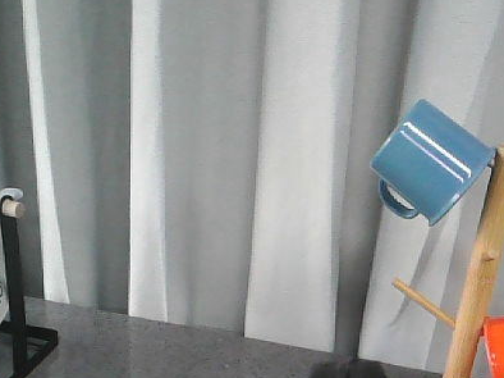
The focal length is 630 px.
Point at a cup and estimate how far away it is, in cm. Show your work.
Position in the image: (430, 160)
Opposite edges: (389, 138), (462, 194)
Apparent size = √((462 - 389)² + (194 - 138)²) = 92 px
Actual size ≈ 6.5 cm
Depth = focal length · actual size / apparent size = 630 · 6.5 / 92 = 44.5 cm
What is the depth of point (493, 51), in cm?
55.0
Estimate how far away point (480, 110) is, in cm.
57.2
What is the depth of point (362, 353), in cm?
72.0
